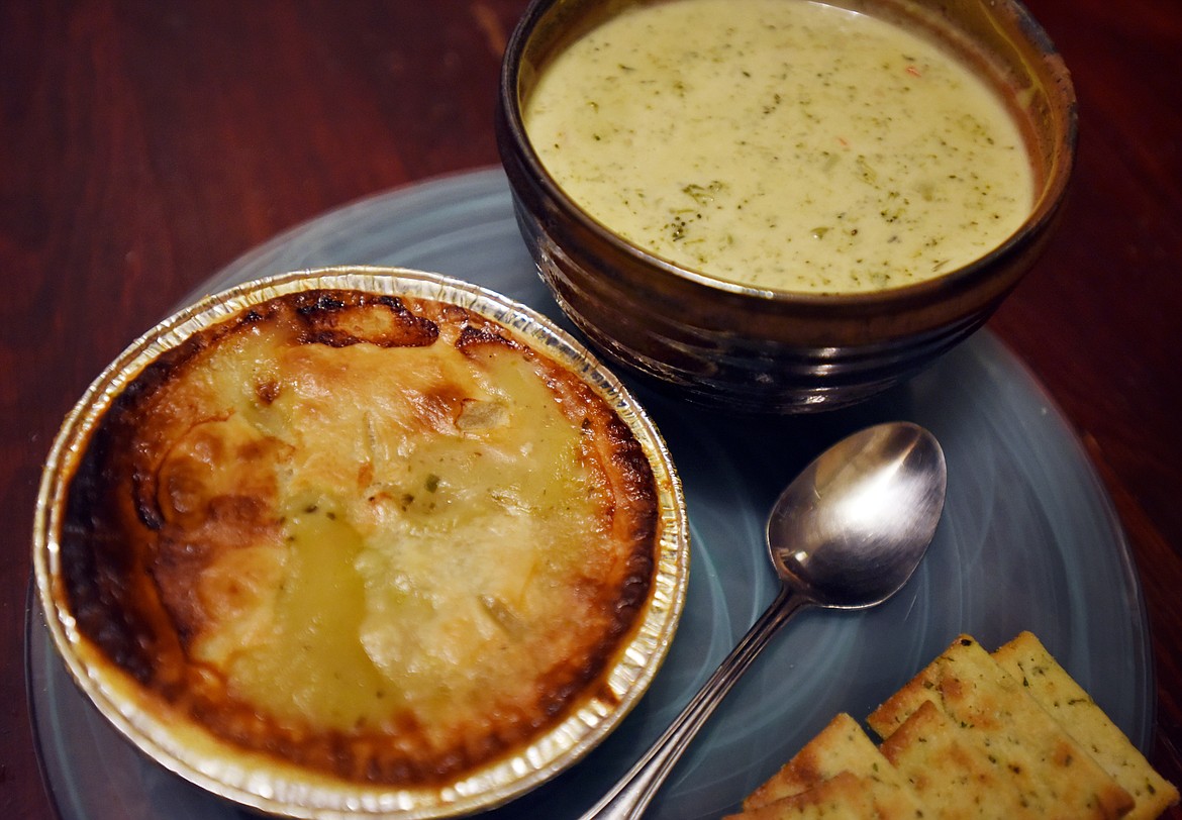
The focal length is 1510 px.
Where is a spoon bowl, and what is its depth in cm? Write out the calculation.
Pixel: (860, 516)
Edges: (795, 590), (930, 433)
Size in the image = √((930 − 795)² + (590 − 433)²) = 207 px
Actual size ≈ 4.8 cm
Depth = focal length × actual size ÷ size in the image = 1510 × 4.8 ÷ 207 = 35.0 cm
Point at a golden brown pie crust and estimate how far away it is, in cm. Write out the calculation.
Pixel: (402, 588)
Edges: (67, 512), (653, 559)
Size in the image = √((653 − 67)² + (559 − 512)²) = 588 px
Actual size ≈ 12.1 cm
Depth = focal length × actual size ÷ size in the image = 1510 × 12.1 ÷ 588 = 31.1 cm
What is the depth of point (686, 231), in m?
0.341
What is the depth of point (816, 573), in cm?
34.1
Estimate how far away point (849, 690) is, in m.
0.331
